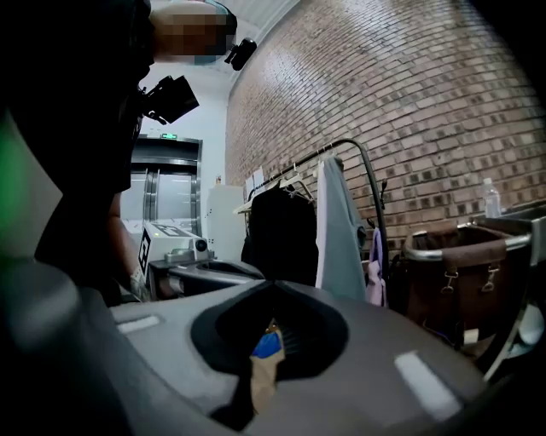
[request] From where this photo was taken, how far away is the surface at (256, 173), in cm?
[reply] about 155.1 cm
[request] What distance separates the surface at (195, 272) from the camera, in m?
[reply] about 0.119 m
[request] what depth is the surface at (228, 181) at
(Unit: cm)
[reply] about 243.1 cm
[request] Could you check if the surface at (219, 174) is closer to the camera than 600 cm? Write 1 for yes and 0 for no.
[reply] 1
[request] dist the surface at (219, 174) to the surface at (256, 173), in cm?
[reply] about 143.4 cm
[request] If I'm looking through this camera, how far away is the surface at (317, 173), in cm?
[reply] about 42.1 cm
